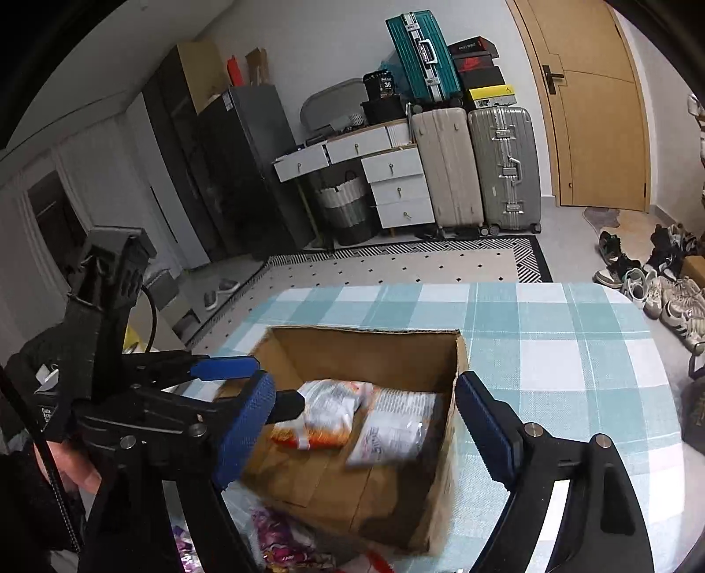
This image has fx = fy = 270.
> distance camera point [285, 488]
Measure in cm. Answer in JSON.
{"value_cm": 20.7}
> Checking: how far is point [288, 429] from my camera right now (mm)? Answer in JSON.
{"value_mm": 225}
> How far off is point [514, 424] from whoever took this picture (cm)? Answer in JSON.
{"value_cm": 7.3}
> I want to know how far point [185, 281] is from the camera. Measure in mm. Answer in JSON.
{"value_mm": 2520}
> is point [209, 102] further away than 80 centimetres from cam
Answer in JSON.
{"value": true}
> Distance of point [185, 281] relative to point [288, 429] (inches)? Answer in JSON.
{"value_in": 118.8}
